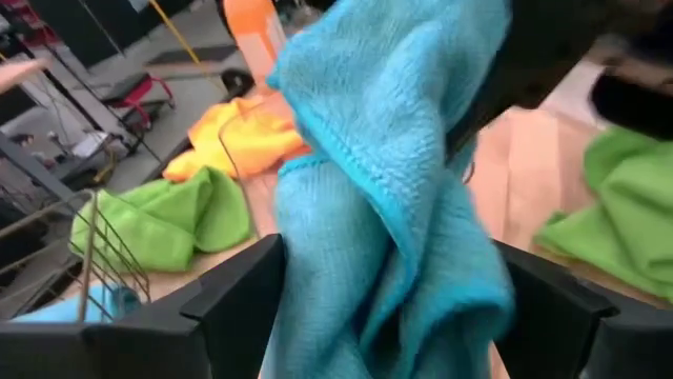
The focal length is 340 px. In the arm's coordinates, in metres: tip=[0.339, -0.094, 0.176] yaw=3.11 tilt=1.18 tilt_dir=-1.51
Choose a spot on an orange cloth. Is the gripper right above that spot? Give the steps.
Orange cloth: pixel (260, 136)
Spot straight below the gripper: (370, 252)
Offset right in the picture ≈ -0.168 m
Offset up in the picture ≈ 0.357 m
Picture right, in the arm's axes = (cos(yaw), sin(yaw)) = (cos(3.11), sin(3.11)) = (-1.000, 0.032)
Picture up, in the arm's axes = (-sin(yaw), cos(yaw)) = (-0.032, -1.000)
Move = offset right × picture right + offset up × picture up = -0.168 × (-1.000, 0.032) + 0.357 × (-0.032, -1.000) = (0.157, -0.362) m
Goal = tip + move = (0.339, -0.094) + (0.157, -0.362) = (0.496, -0.456) m
Distance to move = √(0.157² + (-0.362)²) = 0.395 m
Lined up (within 0.02 m)? 0.395 ≥ 0.02, so no
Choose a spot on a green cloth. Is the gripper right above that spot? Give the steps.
Green cloth: pixel (171, 219)
Spot straight below the gripper: (370, 252)
Offset right in the picture ≈ -0.247 m
Offset up in the picture ≈ 0.201 m
Picture right, in the arm's axes = (cos(yaw), sin(yaw)) = (cos(3.11), sin(3.11)) = (-1.000, 0.032)
Picture up, in the arm's axes = (-sin(yaw), cos(yaw)) = (-0.032, -1.000)
Move = offset right × picture right + offset up × picture up = -0.247 × (-1.000, 0.032) + 0.201 × (-0.032, -1.000) = (0.241, -0.209) m
Goal = tip + move = (0.339, -0.094) + (0.241, -0.209) = (0.580, -0.303) m
Distance to move = √(0.241² + (-0.209)²) = 0.319 m
Lined up (within 0.02 m)? 0.319 ≥ 0.02, so no
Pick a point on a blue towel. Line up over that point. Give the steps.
Blue towel: pixel (118, 299)
Spot straight below the gripper: (370, 252)
Offset right in the picture ≈ -0.265 m
Offset up in the picture ≈ 0.100 m, ignoring height (the point only appears below the landing spot because of the viewpoint)
Picture right, in the arm's axes = (cos(yaw), sin(yaw)) = (cos(3.11), sin(3.11)) = (-1.000, 0.032)
Picture up, in the arm's axes = (-sin(yaw), cos(yaw)) = (-0.032, -1.000)
Move = offset right × picture right + offset up × picture up = -0.265 × (-1.000, 0.032) + 0.100 × (-0.032, -1.000) = (0.262, -0.108) m
Goal = tip + move = (0.339, -0.094) + (0.262, -0.108) = (0.601, -0.202) m
Distance to move = √(0.262² + (-0.108)²) = 0.283 m
Lined up already (within 0.02 m)? 0.283 ≥ 0.02, so no
